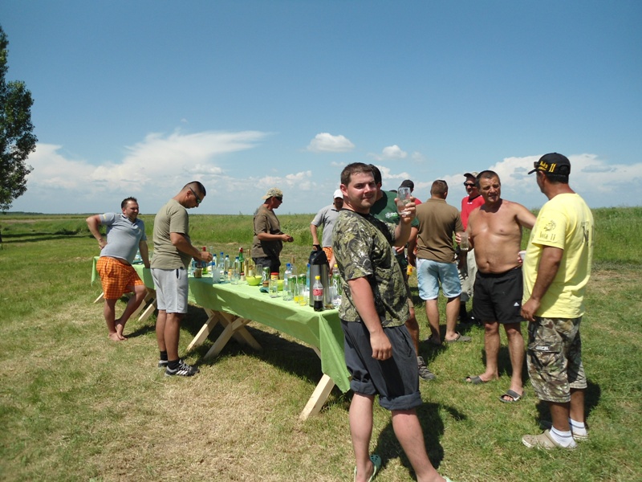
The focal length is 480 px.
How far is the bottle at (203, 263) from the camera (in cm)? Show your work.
Edges: (203, 246), (203, 273)
Physical size ≈ 29.7 cm
Size in pixels = 273 - 246 = 27 px
Depth = focal length · physical size / size in pixels = 480 · 29.7 / 27 = 528.0 cm
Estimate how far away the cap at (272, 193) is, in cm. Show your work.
Edges: (262, 197), (283, 194)
Physical size ≈ 24.0 cm
Size in pixels = √((283 - 262)² + (197 - 194)²) = 21 px
Depth = focal length · physical size / size in pixels = 480 · 24.0 / 21 = 548.6 cm
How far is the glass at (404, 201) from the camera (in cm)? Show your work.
Edges: (404, 186), (404, 217)
Physical size ≈ 15.9 cm
Size in pixels = 217 - 186 = 31 px
Depth = focal length · physical size / size in pixels = 480 · 15.9 / 31 = 246.2 cm
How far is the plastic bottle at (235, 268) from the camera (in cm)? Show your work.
Edges: (236, 256), (236, 284)
Physical size ≈ 25.9 cm
Size in pixels = 284 - 256 = 28 px
Depth = focal length · physical size / size in pixels = 480 · 25.9 / 28 = 444.0 cm
